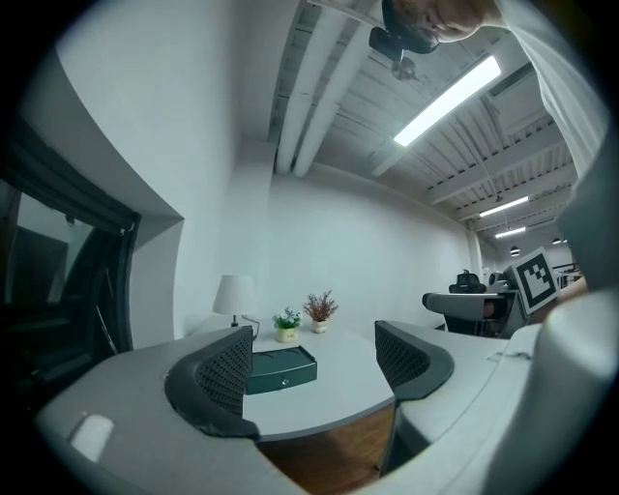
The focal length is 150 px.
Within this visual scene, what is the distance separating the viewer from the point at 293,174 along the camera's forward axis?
166.8 cm

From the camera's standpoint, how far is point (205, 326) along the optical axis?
29.28 inches

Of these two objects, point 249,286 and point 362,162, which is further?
point 362,162

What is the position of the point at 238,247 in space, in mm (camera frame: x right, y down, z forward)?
(-619, -19, 1148)

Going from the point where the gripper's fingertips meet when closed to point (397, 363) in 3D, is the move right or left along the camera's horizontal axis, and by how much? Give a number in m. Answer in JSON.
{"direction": "right", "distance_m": 0.035}

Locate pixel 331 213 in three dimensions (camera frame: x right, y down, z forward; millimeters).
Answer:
(234, -440, 1728)

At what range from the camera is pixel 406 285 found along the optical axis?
6.417 feet

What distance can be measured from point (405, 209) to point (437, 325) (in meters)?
2.361

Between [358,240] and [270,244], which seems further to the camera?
[358,240]

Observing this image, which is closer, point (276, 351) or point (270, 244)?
point (276, 351)

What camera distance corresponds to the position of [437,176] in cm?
203.5

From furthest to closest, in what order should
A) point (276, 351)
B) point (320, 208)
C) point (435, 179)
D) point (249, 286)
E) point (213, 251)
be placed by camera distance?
point (435, 179) → point (320, 208) → point (213, 251) → point (249, 286) → point (276, 351)

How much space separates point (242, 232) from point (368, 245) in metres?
1.481

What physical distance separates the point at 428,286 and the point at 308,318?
231.5 centimetres

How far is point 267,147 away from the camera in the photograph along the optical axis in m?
1.391

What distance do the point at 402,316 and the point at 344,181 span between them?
215.1 centimetres

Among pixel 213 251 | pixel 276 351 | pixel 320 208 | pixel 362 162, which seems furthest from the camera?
pixel 362 162

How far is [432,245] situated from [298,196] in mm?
2664

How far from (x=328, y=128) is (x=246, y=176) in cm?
88.4

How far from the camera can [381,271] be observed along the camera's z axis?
183.5 cm

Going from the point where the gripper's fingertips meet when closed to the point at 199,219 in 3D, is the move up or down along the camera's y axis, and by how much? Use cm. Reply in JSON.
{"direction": "up", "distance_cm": 22.5}

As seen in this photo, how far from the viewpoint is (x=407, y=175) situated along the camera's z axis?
7.130 feet

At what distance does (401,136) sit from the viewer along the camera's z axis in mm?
1014

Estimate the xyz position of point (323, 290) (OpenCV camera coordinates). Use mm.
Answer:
(125, 449, 1544)

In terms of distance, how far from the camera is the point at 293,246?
1518mm

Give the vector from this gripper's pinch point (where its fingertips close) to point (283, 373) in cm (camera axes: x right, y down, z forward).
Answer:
(-9.5, 33.1, 25.5)

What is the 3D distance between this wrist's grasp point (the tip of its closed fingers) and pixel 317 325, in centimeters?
87.8
